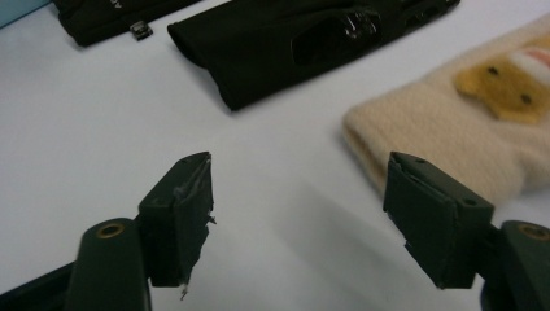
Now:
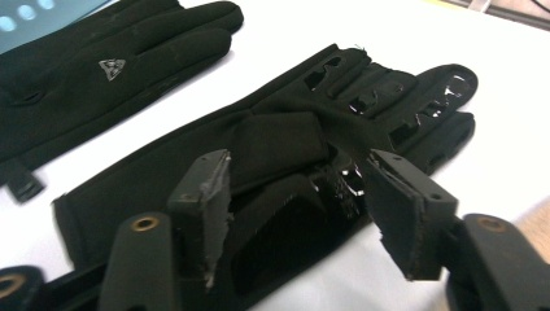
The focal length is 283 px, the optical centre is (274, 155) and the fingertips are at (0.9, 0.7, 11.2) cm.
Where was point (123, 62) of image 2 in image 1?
out of view
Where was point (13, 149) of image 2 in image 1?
[134, 7]
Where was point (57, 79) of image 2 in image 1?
out of view
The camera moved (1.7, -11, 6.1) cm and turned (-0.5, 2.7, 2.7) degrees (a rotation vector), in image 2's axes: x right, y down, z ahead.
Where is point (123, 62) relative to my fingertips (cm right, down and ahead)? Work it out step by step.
Same point in image 1: out of view, so can't triangulate
Depth by eye ≈ 17.5 cm
Right of the camera = (x - centre x) * depth / focal length = (123 - 274) * 17.5 / 283 = -9.3 cm
Down from the camera = (y - centre y) * depth / focal length = (62 - 155) * 17.5 / 283 = -5.8 cm
From the fingertips = (right, down, depth) - fingertips = (-9.3, -5.8, 17.5) - (0.9, 0.7, 11.2) = (-10.2, -6.5, 6.3) cm
Between the fingers? no
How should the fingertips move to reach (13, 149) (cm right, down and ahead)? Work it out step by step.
Same point in image 1: (134, 7)
Lens distortion: small
Corrected for the turn = (134, 7) rotated by (0.5, -2.7, -2.7) degrees = (109, 7)
Shift in y = 7 - 149 = -142 px
Pixels from centre = 7 - 155 = -148 px
Depth = (focal length * move down - pixels from centre * move ahead) / shift = (283 * (-11) - (-148) * 6.1) / (-142) = (-3113 - (-902.8)) / (-142) = -2210.2 / (-142) = 15.6 cm
Right of the camera = (x - centre x) * depth / focal length = (13 - 274) * 15.6 / 283 = -14.4 cm
Down from the camera = (y - centre y) * depth / focal length = (149 - 155) * 15.6 / 283 = -0.3 cm
From the fingertips = (right, down, depth) - fingertips = (-14.4, -0.3, 15.6) - (0.9, 0.7, 11.2) = (-15.3, -1.0, 4.4) cm
Between the fingers? no
